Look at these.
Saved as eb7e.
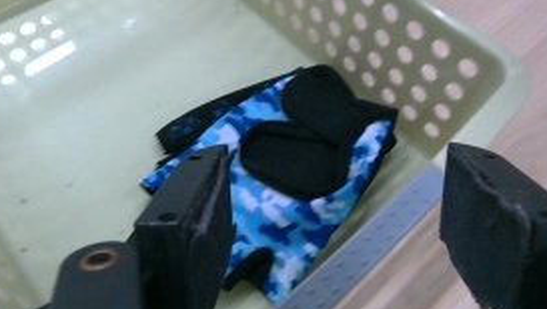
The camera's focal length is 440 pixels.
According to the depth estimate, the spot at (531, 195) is 74mm from the camera.
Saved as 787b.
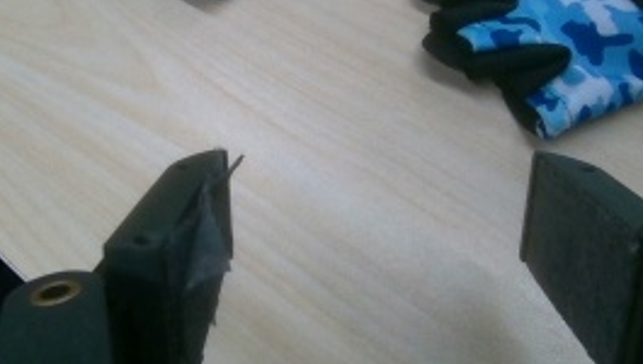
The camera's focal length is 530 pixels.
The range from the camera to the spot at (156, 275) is 65mm.
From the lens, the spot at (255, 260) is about 135mm away.
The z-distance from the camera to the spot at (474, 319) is 125mm.
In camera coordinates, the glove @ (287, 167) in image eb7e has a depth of 216mm.
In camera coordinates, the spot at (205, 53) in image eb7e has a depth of 283mm.
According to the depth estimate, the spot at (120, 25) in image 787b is 172mm from the camera.
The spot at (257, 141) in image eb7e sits 226mm from the camera.
